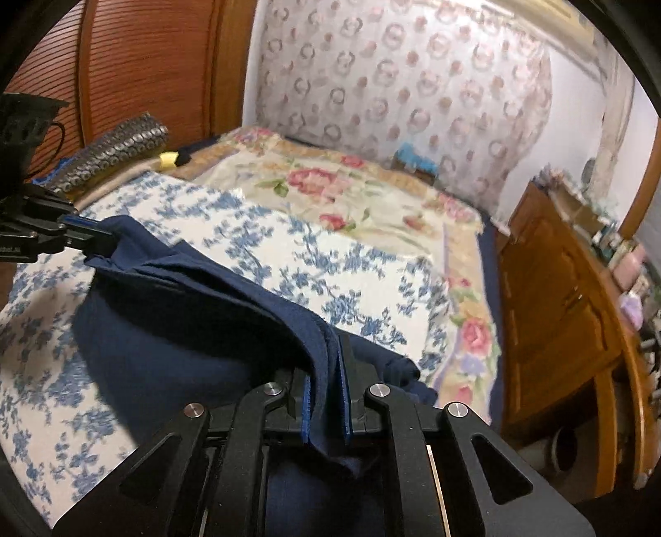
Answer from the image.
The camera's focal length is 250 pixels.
Q1. Pixel (196, 156) vs pixel (317, 357): is the first one farther from the camera? True or false?
A1. true

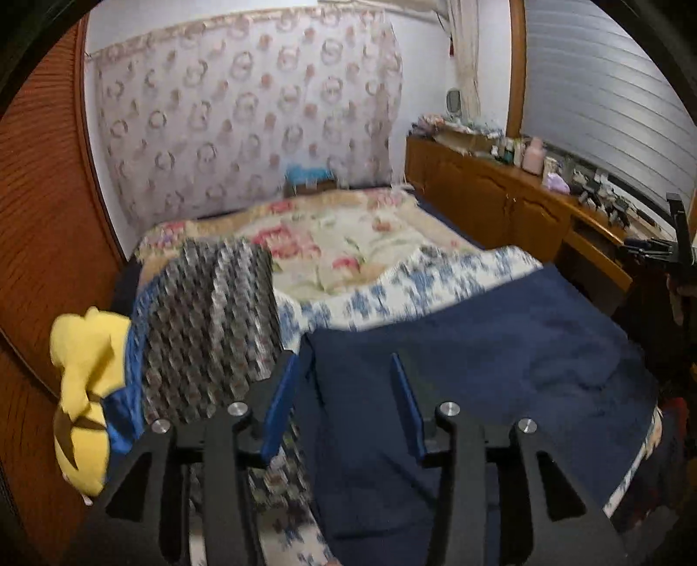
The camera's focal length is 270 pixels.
Q2. Pixel (422, 95) vs pixel (242, 452): is the first one farther from the camera? True or false?
A2. true

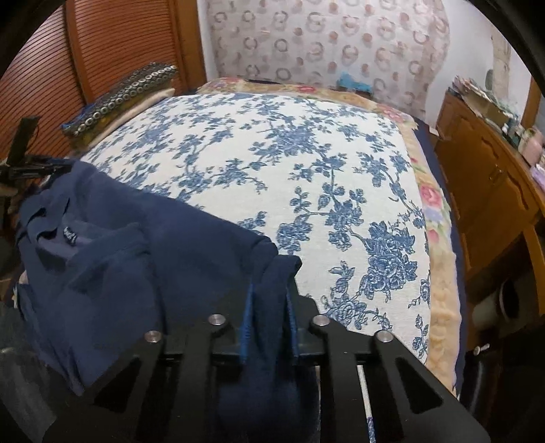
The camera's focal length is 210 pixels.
Q3. Pixel (258, 344) vs pixel (230, 174): is the first one farther from the camera? True or false?
A3. false

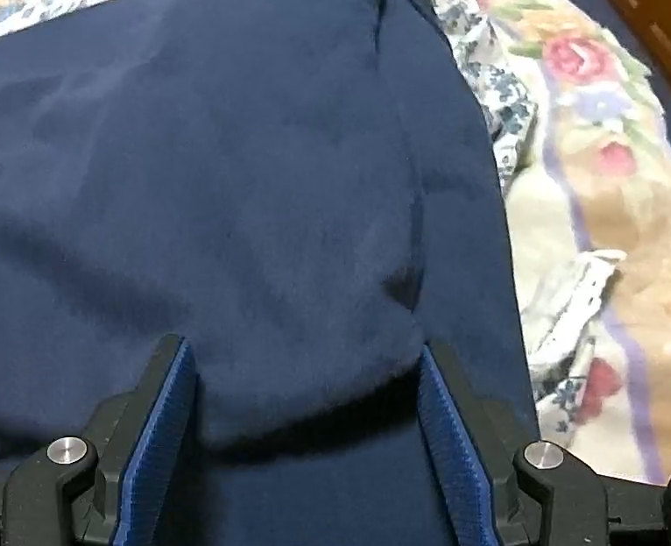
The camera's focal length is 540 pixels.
Q4. Pixel (105, 494) vs pixel (103, 351): is the first one farther from the camera? True or false?
A4. false

